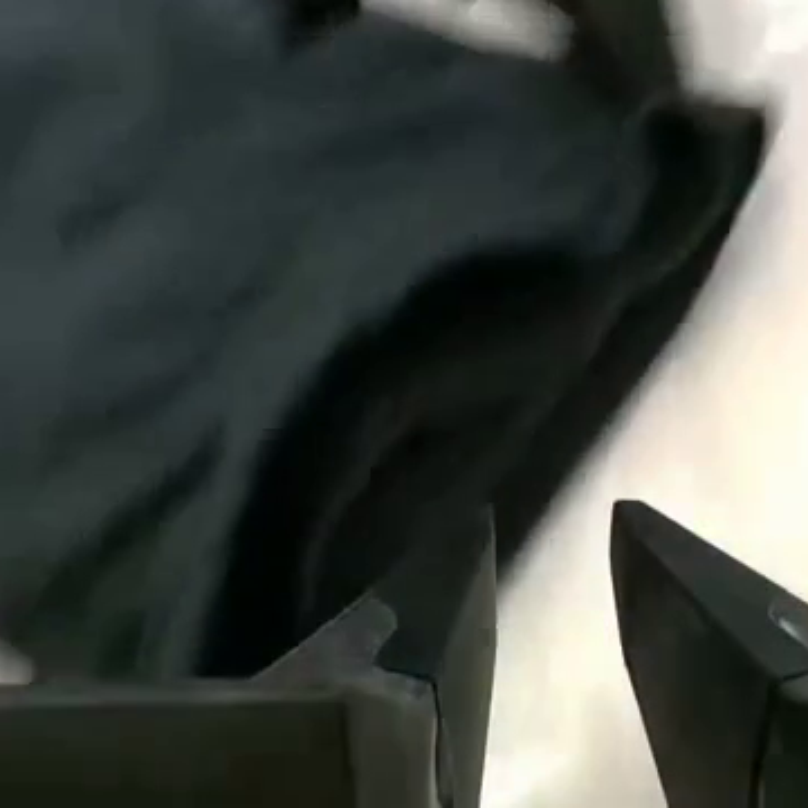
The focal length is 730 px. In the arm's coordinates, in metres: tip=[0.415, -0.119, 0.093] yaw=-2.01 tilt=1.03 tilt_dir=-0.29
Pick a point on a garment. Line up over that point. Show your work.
Garment: at (164, 292)
Spot straight below the gripper: (610, 689)
Gap right in the image ≈ -0.129 m
Gap up in the image ≈ 0.127 m
Image right, in the arm's axes = (cos(yaw), sin(yaw)) = (cos(-2.01), sin(-2.01)) = (-0.425, -0.905)
Image up, in the arm's axes = (-sin(yaw), cos(yaw)) = (0.905, -0.425)
Move = gap right × image right + gap up × image up = -0.129 × (-0.425, -0.905) + 0.127 × (0.905, -0.425) = (0.170, 0.063) m
Target = tip + move = (0.415, -0.119) + (0.170, 0.063) = (0.585, -0.056) m
Length of the move = √(0.170² + 0.063²) = 0.181 m
Lined up already (within 0.02 m)? 0.181 ≥ 0.02, so no
